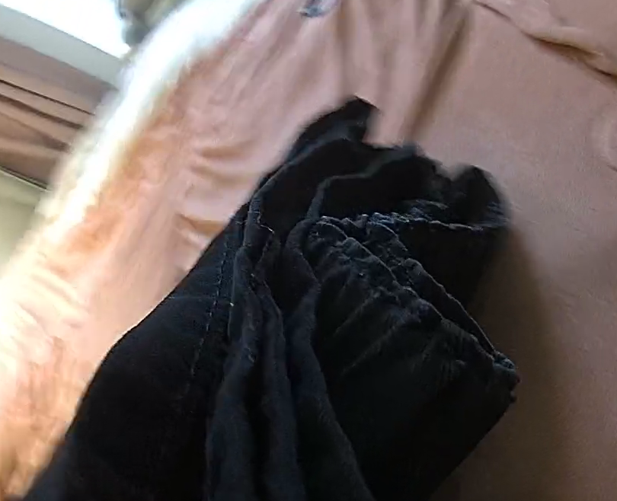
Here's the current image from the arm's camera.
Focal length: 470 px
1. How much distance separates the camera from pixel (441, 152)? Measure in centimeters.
That's 25.3 centimeters.
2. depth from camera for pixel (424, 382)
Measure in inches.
I'd estimate 4.3 inches.
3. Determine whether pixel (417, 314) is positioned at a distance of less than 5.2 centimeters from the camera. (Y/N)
N.
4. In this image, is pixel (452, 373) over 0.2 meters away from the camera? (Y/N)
N.
